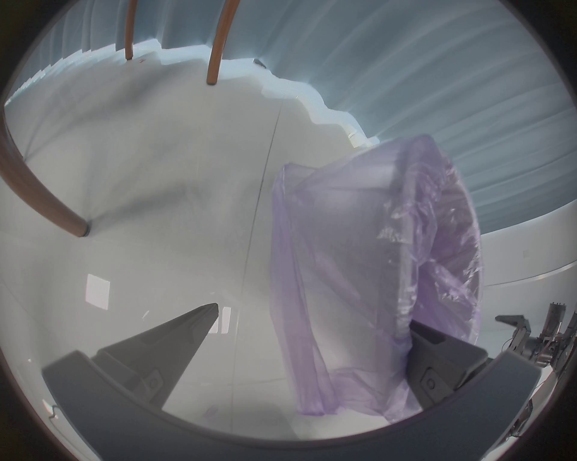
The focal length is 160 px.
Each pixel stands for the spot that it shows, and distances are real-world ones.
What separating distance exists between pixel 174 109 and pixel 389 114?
666 mm

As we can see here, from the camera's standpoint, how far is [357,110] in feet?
1.618

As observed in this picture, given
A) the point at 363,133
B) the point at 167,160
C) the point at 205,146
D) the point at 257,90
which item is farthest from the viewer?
the point at 363,133

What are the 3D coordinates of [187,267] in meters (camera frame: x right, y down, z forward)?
(-0.150, 0.055, 0.203)

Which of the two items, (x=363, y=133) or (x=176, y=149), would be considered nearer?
(x=176, y=149)

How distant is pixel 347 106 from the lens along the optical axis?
464 millimetres

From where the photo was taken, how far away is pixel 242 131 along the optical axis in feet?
0.976

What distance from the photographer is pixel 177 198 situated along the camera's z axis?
213mm

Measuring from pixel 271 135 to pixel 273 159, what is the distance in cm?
7.2

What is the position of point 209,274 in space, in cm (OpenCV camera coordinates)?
(-11.9, 6.7, 21.8)

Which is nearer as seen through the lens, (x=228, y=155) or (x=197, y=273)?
(x=197, y=273)

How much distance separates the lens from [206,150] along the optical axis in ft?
0.824

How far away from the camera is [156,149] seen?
0.203 meters

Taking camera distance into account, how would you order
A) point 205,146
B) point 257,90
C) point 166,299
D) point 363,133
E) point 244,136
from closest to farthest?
point 166,299
point 205,146
point 244,136
point 257,90
point 363,133

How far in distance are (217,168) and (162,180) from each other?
9.7 cm

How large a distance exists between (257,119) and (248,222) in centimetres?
26.4

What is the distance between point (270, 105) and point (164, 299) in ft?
1.622

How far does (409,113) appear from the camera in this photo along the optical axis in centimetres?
39.2

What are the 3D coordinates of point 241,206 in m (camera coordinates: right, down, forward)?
(-0.083, -0.042, 0.266)

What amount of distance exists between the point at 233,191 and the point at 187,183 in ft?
0.260

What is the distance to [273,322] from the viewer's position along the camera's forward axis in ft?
0.813

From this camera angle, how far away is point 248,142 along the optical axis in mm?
299

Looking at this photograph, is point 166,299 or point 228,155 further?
point 228,155
